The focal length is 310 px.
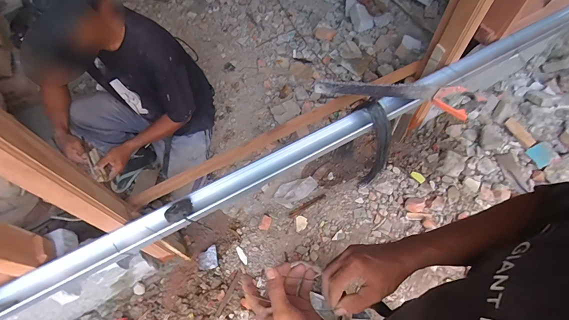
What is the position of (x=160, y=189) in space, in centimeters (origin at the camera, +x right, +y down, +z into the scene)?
(-39.8, 9.4, 97.8)

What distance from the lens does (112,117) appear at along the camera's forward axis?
116.8 centimetres

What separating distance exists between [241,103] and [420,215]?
104.3cm

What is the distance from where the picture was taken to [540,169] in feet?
4.71

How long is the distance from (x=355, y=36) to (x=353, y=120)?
3.415ft

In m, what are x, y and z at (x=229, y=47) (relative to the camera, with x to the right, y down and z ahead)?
(-0.346, -0.706, 1.912)

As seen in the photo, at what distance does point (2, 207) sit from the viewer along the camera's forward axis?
1.12 meters

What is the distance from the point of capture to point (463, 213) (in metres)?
1.36

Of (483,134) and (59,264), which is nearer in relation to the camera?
(59,264)

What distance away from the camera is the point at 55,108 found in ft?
3.39

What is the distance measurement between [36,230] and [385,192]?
4.890 feet

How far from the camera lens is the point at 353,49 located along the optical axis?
1.70 metres

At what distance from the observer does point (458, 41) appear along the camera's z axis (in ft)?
3.56

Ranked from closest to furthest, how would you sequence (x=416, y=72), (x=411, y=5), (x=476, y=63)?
(x=476, y=63)
(x=416, y=72)
(x=411, y=5)

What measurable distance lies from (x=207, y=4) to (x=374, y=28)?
45.01 inches

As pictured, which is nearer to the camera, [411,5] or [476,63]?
[476,63]

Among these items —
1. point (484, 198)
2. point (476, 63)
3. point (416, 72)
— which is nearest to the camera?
point (476, 63)

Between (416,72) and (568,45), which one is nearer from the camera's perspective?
(416,72)

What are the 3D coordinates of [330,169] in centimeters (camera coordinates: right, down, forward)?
(22.4, 4.5, 147.9)

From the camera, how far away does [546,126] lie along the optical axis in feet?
5.01

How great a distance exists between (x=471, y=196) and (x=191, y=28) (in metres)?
1.90

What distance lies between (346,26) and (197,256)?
1.56 meters

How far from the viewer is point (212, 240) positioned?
1.34 m
